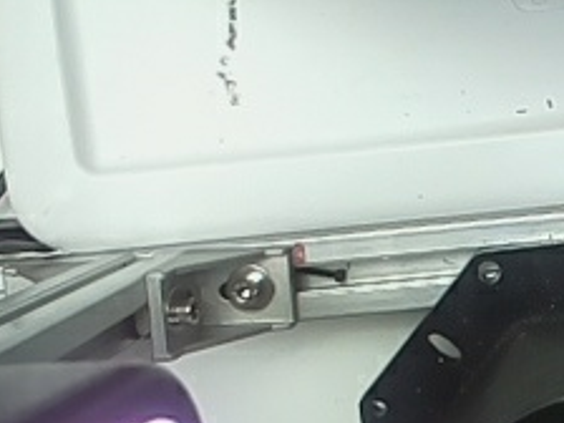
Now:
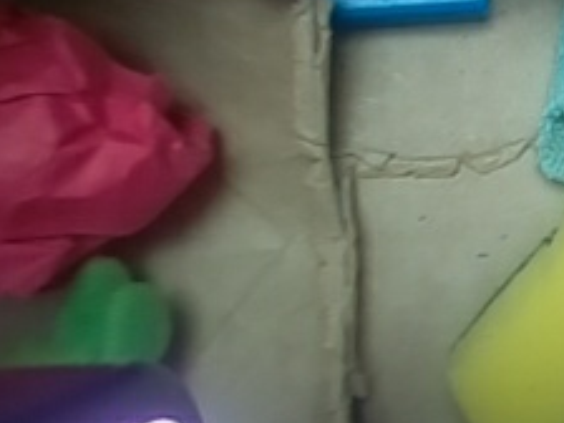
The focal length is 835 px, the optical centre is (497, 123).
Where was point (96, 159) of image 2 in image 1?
out of view
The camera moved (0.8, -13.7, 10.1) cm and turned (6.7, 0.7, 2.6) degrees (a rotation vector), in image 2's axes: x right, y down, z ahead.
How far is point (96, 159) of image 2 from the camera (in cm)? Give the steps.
In image 1: out of view, so can't triangulate
Depth ≈ 15.6 cm
